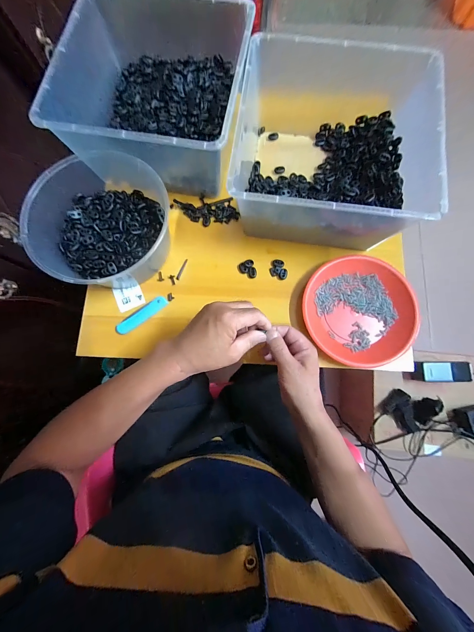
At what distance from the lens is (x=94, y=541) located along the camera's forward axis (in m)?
0.218

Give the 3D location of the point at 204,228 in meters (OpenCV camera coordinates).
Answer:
(-0.065, -0.174, 0.472)

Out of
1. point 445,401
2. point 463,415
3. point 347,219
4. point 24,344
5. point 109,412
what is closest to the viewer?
point 109,412

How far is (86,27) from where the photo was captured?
1.362ft

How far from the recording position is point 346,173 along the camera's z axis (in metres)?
0.467

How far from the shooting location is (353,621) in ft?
0.627

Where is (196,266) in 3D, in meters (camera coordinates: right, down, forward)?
(-0.079, -0.097, 0.461)

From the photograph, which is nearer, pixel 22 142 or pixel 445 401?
pixel 22 142

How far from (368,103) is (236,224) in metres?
0.353

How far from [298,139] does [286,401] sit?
53.4cm

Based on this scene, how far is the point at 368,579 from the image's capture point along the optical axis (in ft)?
0.791

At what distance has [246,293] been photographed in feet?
1.467

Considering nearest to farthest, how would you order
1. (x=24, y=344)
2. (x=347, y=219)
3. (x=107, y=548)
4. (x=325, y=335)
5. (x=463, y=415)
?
1. (x=107, y=548)
2. (x=347, y=219)
3. (x=325, y=335)
4. (x=24, y=344)
5. (x=463, y=415)

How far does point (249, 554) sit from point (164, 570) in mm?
77

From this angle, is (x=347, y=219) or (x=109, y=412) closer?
(x=109, y=412)

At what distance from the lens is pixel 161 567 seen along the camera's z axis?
8.11 inches

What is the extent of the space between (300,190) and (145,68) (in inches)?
15.98

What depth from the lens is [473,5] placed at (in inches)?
47.19

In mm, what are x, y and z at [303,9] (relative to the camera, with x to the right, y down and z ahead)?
(371, -1707, 1326)

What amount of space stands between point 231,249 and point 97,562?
1.452 ft

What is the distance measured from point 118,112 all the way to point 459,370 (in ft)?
3.389

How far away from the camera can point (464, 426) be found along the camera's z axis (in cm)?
62.8

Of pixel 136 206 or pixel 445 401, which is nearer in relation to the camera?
pixel 136 206
